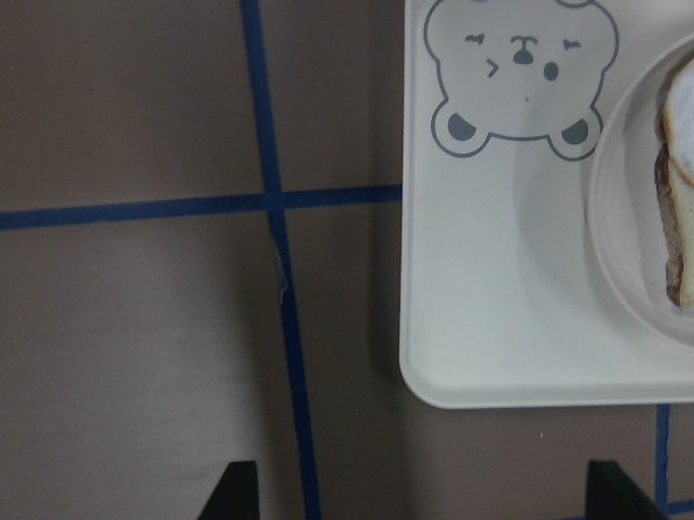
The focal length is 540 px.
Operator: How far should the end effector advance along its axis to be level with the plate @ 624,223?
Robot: That'd be 189 mm.
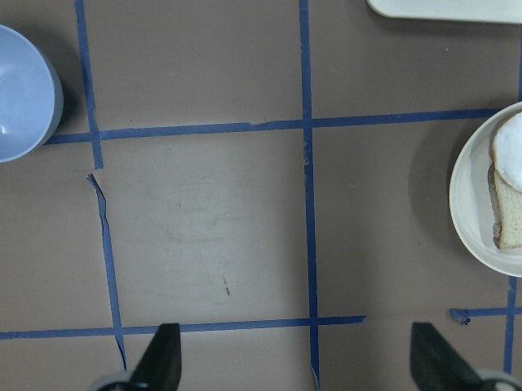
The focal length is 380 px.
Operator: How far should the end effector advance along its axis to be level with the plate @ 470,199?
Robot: That'd be 276 mm.
